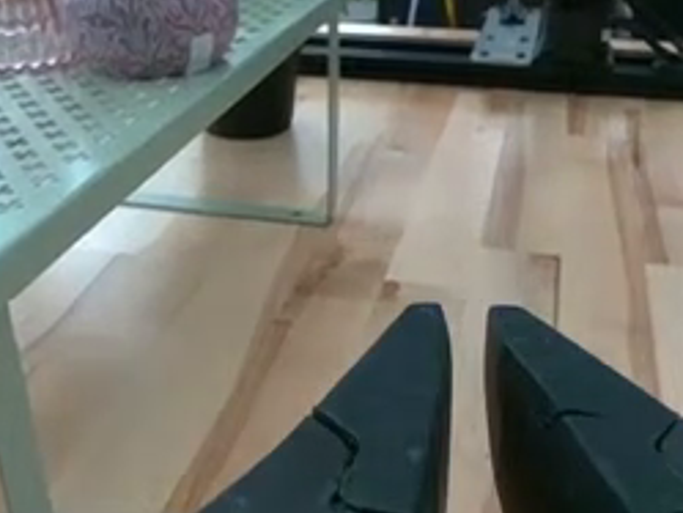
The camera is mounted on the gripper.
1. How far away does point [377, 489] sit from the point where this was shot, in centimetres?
6.3 centimetres
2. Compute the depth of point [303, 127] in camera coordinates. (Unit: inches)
23.2 inches
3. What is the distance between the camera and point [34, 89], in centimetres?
31.1 centimetres
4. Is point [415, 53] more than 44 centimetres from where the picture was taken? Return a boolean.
True
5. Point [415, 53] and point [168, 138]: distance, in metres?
0.448 metres
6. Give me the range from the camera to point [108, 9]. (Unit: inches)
12.4 inches
